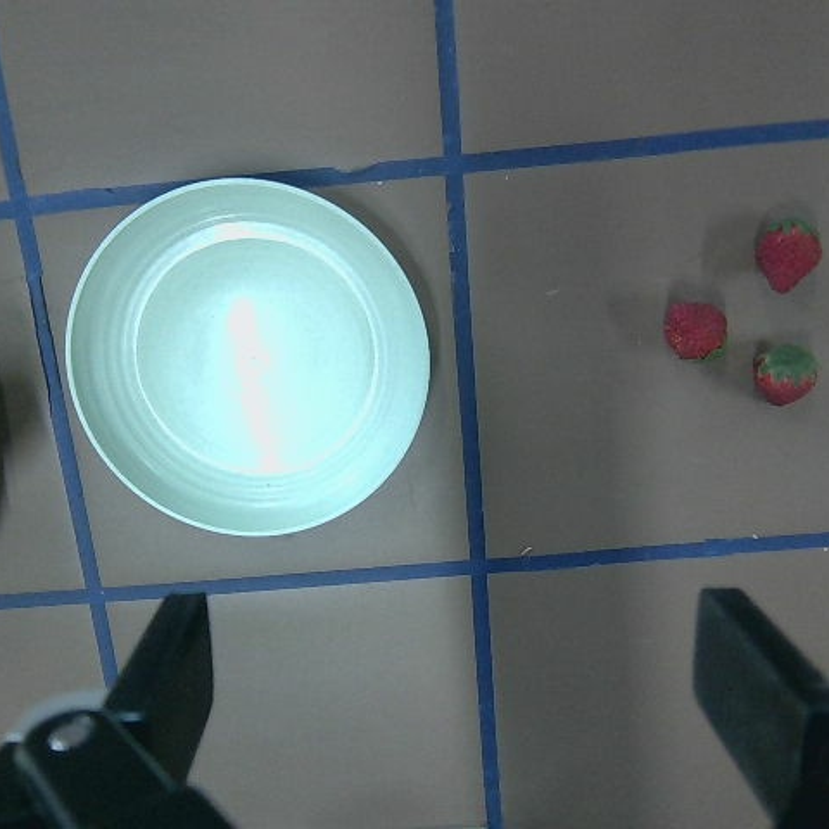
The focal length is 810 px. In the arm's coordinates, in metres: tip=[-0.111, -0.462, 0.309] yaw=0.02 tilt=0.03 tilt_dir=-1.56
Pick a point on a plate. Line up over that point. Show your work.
Plate: pixel (247, 346)
Going straight down, the gripper lands at: (427, 360)
Error right in the image ≈ -0.100 m
Error up in the image ≈ 0.007 m
Image right, in the arm's axes = (cos(yaw), sin(yaw)) = (cos(0.02), sin(0.02)) = (1.000, 0.020)
Image up, in the arm's axes = (-sin(yaw), cos(yaw)) = (-0.020, 1.000)
Move = error right · image right + error up · image up = -0.100 · (1.000, 0.020) + 0.007 · (-0.020, 1.000) = (-0.100, 0.005) m
New position = tip + move = (-0.111, -0.462) + (-0.100, 0.005) = (-0.211, -0.457) m
Distance to move = √((-0.100)² + 0.005²) = 0.100 m
Lined up before moving (within 0.02 m)? 0.100 ≥ 0.02, so no
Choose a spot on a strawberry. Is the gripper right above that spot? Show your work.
Strawberry: pixel (788, 246)
Going straight down, the gripper lands at: (427, 360)
Error right in the image ≈ 0.186 m
Error up in the image ≈ 0.058 m
Image right, in the arm's axes = (cos(yaw), sin(yaw)) = (cos(0.02), sin(0.02)) = (1.000, 0.020)
Image up, in the arm's axes = (-sin(yaw), cos(yaw)) = (-0.020, 1.000)
Move = error right · image right + error up · image up = 0.186 · (1.000, 0.020) + 0.058 · (-0.020, 1.000) = (0.185, 0.062) m
New position = tip + move = (-0.111, -0.462) + (0.185, 0.062) = (0.074, -0.400) m
Distance to move = √(0.185² + 0.062²) = 0.195 m
Lined up (within 0.02 m)? 0.195 ≥ 0.02, so no
